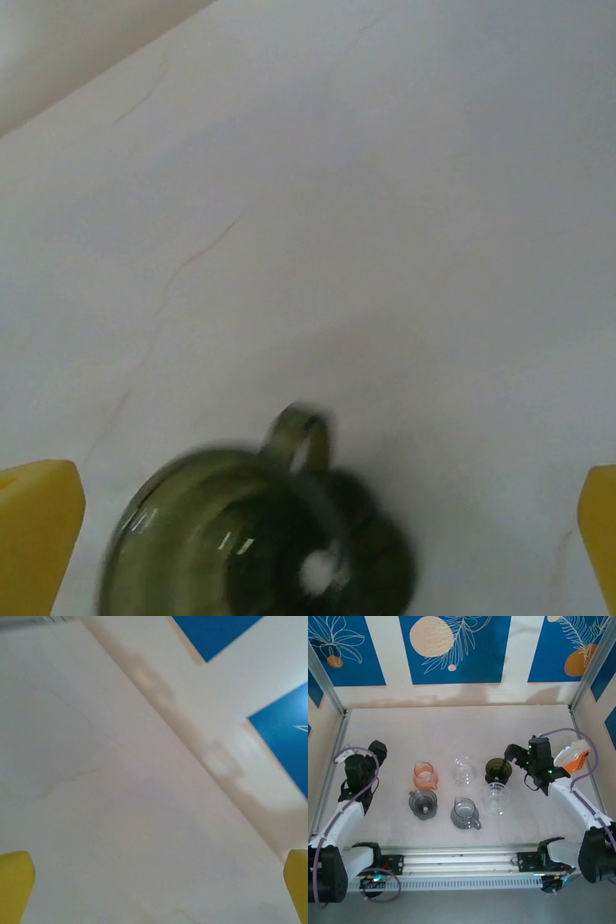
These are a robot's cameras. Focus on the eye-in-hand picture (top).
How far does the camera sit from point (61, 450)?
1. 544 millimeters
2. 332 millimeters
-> 2.
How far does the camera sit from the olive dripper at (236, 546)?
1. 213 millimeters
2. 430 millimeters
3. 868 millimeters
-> 1.
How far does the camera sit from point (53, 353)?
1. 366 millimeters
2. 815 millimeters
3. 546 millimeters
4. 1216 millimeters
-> 1.
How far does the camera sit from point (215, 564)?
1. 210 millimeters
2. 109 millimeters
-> 1.
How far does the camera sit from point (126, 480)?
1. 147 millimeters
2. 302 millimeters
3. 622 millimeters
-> 2.
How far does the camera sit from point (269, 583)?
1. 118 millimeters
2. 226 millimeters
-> 2.
